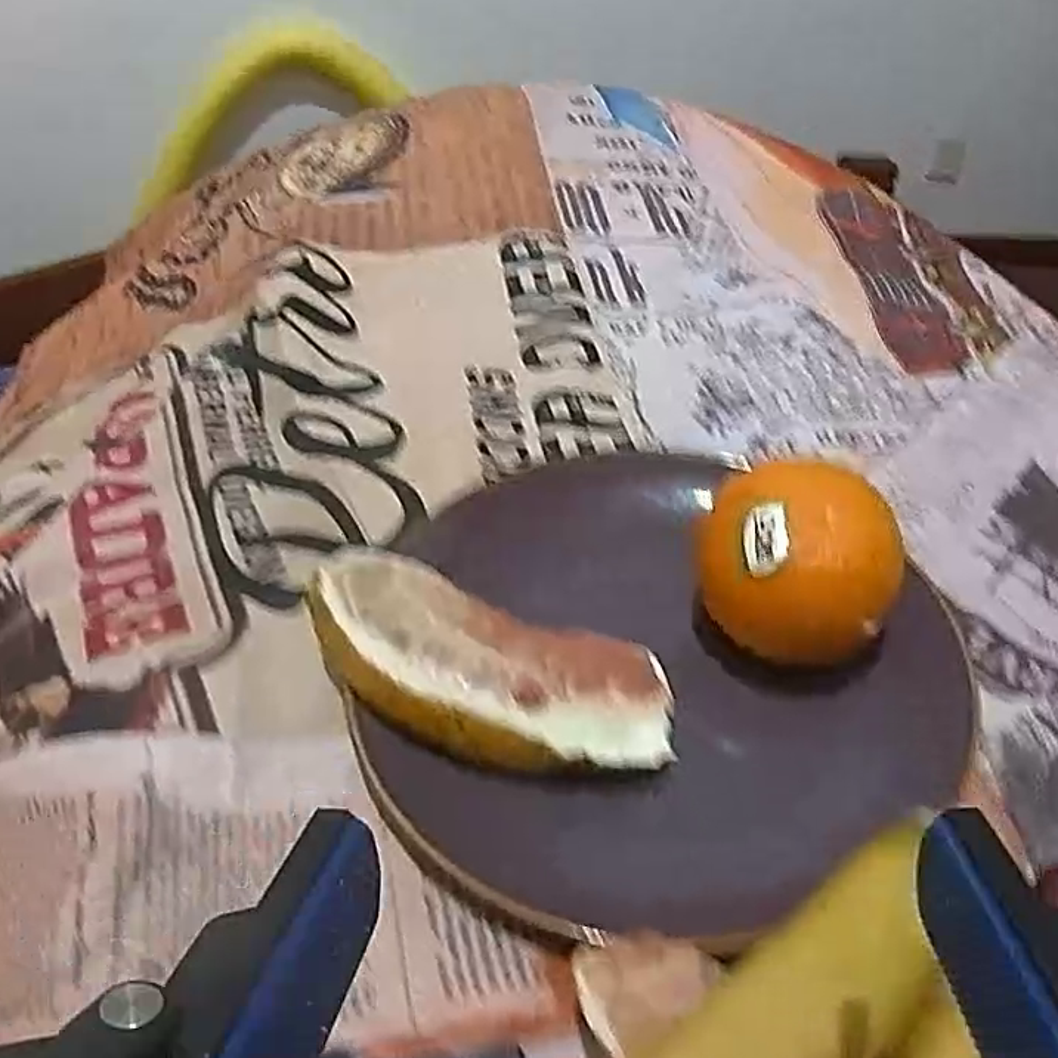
Operator: Could you check which is nearer to the camera, the newspaper-print cloth or the dark plate? Use a full sentence.
Robot: Of the newspaper-print cloth and the dark plate, the lower depth value goes to the dark plate.
Operator: the stickered orange, width
Tell me briefly.
Robot: Measured across, the stickered orange comes to 2.6 in.
Operator: What would the pomelo wedge measure tip to tip? Use a full sentence.
Robot: Judging from the image, the pomelo wedge is about 4.4 in long.
Operator: Tell me the distance between the dark plate @ x=798, y=817 and the pomelo wedge @ x=489, y=677. Use a full sentence.
Robot: From the dark plate to the pomelo wedge it is 3.8 in.
